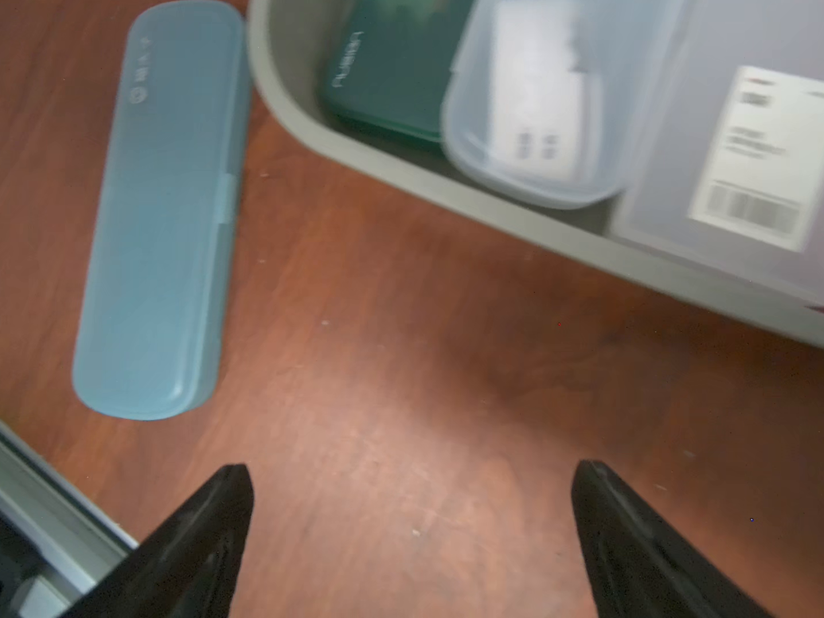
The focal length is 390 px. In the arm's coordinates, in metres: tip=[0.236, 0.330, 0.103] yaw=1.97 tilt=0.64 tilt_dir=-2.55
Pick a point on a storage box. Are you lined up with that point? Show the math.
Storage box: pixel (286, 79)
Spot straight below the gripper: (447, 416)
Error right in the image ≈ -0.063 m
Error up in the image ≈ 0.135 m
Image right, in the arm's axes = (cos(yaw), sin(yaw)) = (cos(1.97), sin(1.97)) = (-0.389, 0.921)
Image up, in the arm's axes = (-sin(yaw), cos(yaw)) = (-0.921, -0.389)
Move = error right × image right + error up × image up = -0.063 × (-0.389, 0.921) + 0.135 × (-0.921, -0.389) = (-0.100, -0.111) m
New position = tip + move = (0.236, 0.330) + (-0.100, -0.111) = (0.136, 0.219) m
Length of the move = √((-0.100)² + (-0.111)²) = 0.149 m
Lined up (within 0.02 m)? 0.149 ≥ 0.02, so no
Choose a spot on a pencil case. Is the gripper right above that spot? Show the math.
Pencil case: pixel (161, 209)
Spot straight below the gripper: (447, 416)
Error right in the image ≈ -0.153 m
Error up in the image ≈ 0.098 m
Image right, in the arm's axes = (cos(yaw), sin(yaw)) = (cos(1.97), sin(1.97)) = (-0.389, 0.921)
Image up, in the arm's axes = (-sin(yaw), cos(yaw)) = (-0.921, -0.389)
Move = error right × image right + error up × image up = -0.153 × (-0.389, 0.921) + 0.098 × (-0.921, -0.389) = (-0.031, -0.179) m
New position = tip + move = (0.236, 0.330) + (-0.031, -0.179) = (0.205, 0.151) m
Length of the move = √((-0.031)² + (-0.179)²) = 0.182 m
Lined up (within 0.02 m)? 0.182 ≥ 0.02, so no
